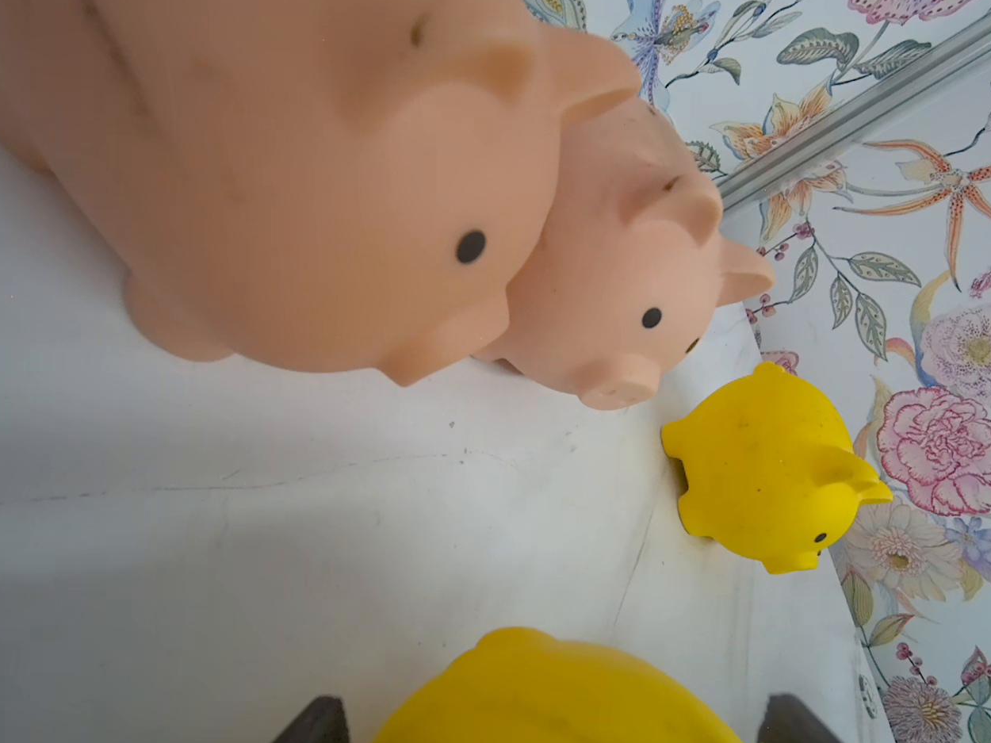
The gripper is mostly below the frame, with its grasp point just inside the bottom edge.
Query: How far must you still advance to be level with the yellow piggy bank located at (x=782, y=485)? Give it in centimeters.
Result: approximately 18.9 cm
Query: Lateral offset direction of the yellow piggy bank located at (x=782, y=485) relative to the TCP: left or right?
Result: right
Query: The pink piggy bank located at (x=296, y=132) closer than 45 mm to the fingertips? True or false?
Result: false
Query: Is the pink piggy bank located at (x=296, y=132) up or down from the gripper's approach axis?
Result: up
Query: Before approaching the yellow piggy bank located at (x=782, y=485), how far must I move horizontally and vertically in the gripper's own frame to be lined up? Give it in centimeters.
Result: 12.5 cm right, 7.2 cm down
